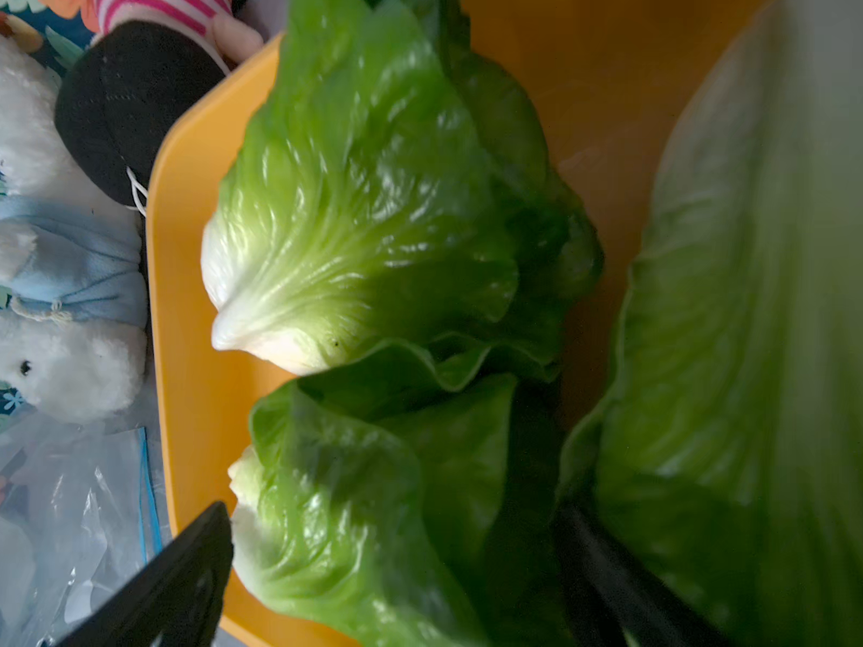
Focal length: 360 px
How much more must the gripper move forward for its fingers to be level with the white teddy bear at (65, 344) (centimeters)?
19.0
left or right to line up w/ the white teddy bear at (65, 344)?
left
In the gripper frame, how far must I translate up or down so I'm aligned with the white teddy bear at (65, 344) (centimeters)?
down: 6.4
